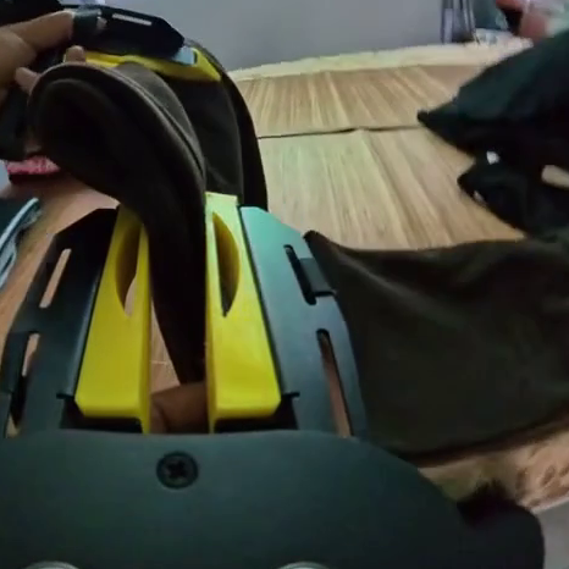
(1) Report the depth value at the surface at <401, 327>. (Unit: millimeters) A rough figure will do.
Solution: That's 440 mm.
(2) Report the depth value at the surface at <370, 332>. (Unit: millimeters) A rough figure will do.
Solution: That's 444 mm.
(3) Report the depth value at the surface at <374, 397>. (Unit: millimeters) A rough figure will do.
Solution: That's 388 mm.
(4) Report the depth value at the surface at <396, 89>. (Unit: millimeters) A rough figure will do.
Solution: That's 1124 mm.
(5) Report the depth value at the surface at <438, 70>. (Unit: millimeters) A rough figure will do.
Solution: That's 1286 mm.
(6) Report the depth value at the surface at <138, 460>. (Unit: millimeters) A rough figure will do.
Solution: That's 49 mm.
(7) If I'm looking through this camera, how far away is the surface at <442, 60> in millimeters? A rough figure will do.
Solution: Roughly 1392 mm from the viewpoint.
